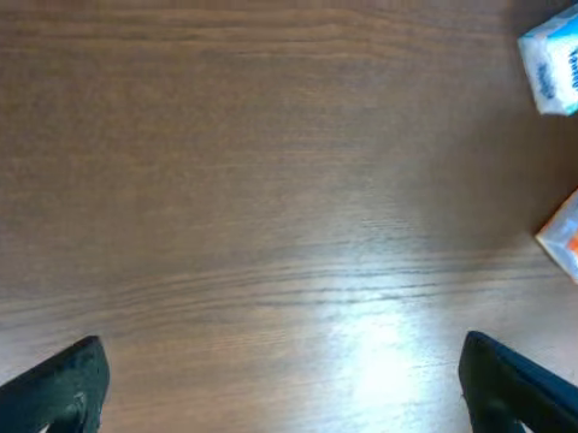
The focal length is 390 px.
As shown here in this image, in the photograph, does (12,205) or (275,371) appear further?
(275,371)

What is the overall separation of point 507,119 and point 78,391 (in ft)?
0.93

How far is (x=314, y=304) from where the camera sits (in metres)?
0.28

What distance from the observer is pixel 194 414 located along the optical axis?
0.28 m

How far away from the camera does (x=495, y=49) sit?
0.24 meters

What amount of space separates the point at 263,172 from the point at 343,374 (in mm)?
176

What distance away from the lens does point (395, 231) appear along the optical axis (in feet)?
0.89

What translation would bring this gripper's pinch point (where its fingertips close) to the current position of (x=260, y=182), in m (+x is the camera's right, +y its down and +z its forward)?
(-0.016, -0.055, 0.142)

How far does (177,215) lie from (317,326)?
0.13m

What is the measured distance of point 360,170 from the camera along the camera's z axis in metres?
0.25

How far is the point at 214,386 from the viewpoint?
0.919 ft

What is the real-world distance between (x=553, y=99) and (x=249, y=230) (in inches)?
8.16

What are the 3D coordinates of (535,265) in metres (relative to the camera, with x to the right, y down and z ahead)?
(0.198, 0.039, 0.313)

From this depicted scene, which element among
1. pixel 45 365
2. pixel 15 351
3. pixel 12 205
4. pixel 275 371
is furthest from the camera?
pixel 275 371

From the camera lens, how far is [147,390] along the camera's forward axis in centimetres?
26.8

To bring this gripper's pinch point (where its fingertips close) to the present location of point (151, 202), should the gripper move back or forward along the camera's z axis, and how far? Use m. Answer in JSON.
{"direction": "forward", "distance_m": 0.131}

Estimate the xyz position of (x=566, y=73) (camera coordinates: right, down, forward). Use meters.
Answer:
(0.164, -0.085, 0.230)

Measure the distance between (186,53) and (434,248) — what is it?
0.21 meters

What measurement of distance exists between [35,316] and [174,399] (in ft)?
0.36

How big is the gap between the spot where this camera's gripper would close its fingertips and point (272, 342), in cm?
19.2

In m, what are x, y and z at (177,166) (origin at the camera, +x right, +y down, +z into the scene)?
(-0.064, -0.028, 0.223)

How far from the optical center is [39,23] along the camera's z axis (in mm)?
185

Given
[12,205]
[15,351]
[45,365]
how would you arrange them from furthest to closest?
[15,351], [12,205], [45,365]

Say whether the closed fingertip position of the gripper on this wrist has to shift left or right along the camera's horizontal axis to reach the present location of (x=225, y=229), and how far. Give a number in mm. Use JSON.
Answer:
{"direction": "left", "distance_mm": 38}

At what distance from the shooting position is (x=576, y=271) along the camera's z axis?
11.88 inches

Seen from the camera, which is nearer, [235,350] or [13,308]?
[13,308]
